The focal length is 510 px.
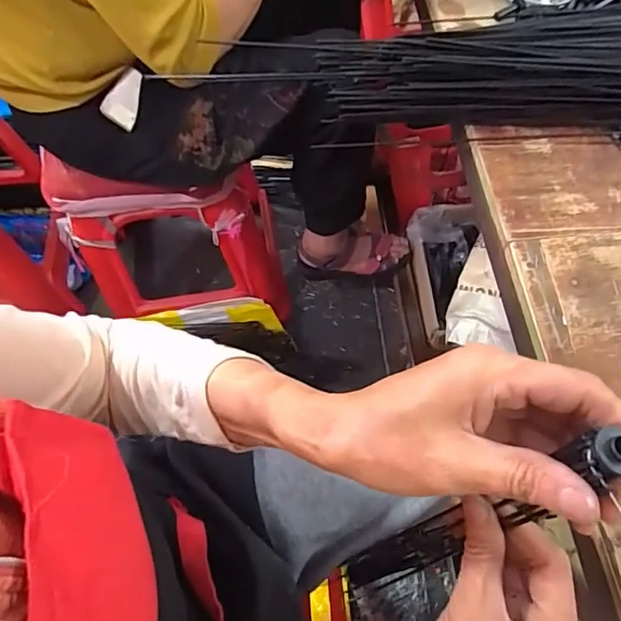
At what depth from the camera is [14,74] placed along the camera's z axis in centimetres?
68.3

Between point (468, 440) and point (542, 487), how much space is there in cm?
3.4

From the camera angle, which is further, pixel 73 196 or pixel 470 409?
pixel 73 196

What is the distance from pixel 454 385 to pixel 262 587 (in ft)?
0.927

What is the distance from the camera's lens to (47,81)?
27.12 inches

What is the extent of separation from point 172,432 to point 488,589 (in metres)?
0.227

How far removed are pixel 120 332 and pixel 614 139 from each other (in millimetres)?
494

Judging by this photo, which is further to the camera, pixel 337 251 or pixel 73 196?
pixel 337 251

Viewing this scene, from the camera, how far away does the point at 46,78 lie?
0.685 m

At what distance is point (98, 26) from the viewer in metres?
0.659

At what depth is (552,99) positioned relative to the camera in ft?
1.626

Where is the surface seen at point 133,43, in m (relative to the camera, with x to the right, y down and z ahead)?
(-0.188, -0.291, 0.616)

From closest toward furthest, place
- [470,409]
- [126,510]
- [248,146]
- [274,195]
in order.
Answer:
[470,409] → [126,510] → [248,146] → [274,195]

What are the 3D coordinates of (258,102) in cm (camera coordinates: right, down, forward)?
(-6.3, -28.5, 74.7)

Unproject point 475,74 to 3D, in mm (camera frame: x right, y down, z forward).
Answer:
(163, -224, 489)

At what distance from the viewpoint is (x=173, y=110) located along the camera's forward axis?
736 millimetres

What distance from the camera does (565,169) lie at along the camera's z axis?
0.488 meters

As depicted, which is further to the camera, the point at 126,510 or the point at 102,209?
the point at 102,209

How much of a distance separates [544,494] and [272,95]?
0.679m

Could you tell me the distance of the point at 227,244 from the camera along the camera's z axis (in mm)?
997

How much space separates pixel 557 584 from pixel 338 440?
5.00 inches

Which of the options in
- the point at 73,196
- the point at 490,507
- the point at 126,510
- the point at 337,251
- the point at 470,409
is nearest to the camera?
the point at 470,409

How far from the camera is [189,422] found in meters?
0.335
